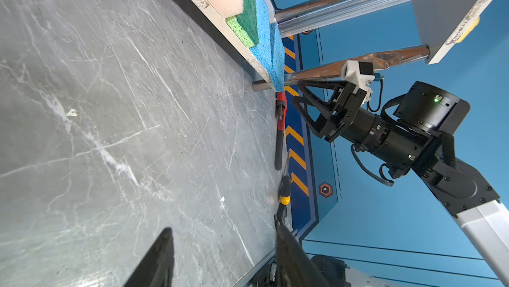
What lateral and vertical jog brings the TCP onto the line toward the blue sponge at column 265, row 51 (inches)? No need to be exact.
3 inches right, 0 inches up
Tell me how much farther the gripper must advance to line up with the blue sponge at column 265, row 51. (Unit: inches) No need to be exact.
13 inches
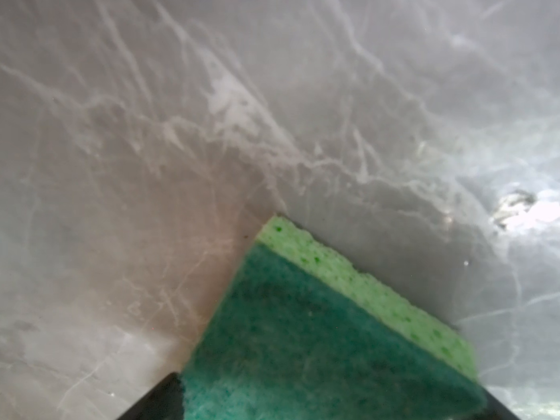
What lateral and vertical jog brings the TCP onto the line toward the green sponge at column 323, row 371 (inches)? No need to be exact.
0 inches right, 1 inch up
